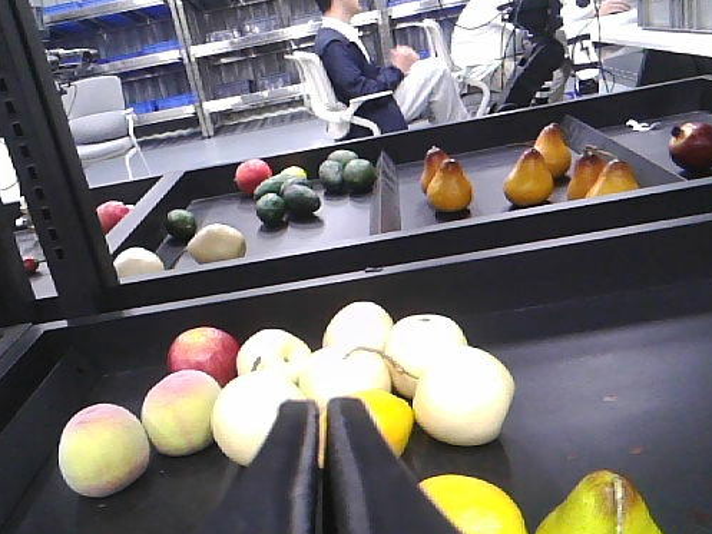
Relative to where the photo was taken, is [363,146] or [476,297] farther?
[363,146]

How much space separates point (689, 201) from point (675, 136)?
0.30 metres

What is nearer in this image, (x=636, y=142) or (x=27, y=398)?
(x=27, y=398)

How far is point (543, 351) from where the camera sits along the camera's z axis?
0.73 meters

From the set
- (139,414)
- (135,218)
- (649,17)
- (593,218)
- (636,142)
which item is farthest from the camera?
(649,17)

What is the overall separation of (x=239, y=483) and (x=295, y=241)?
3.664 feet

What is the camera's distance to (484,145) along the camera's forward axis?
1576 millimetres

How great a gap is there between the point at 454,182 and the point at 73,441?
2.463ft

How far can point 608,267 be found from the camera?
0.81m

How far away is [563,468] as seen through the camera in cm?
55.2

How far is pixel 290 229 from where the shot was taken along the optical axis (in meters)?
1.26

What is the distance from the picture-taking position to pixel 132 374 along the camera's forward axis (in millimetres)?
833

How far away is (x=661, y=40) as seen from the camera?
228.3 cm

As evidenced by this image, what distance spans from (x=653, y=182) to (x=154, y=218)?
0.84 meters

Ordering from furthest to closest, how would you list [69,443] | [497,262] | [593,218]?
[593,218] → [497,262] → [69,443]

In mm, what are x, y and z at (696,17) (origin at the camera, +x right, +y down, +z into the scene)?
(1030, -757, 2232)

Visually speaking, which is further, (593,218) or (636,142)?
(636,142)

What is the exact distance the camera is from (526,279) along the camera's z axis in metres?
0.81

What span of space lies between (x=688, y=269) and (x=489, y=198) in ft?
1.50

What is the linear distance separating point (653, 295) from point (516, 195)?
1.274 feet

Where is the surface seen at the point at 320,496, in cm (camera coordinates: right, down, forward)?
(-0.6, 3.6, 11.0)

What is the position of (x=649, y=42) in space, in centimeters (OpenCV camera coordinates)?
(91.8, -70.6, 230.0)

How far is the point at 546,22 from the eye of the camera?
2.35 metres
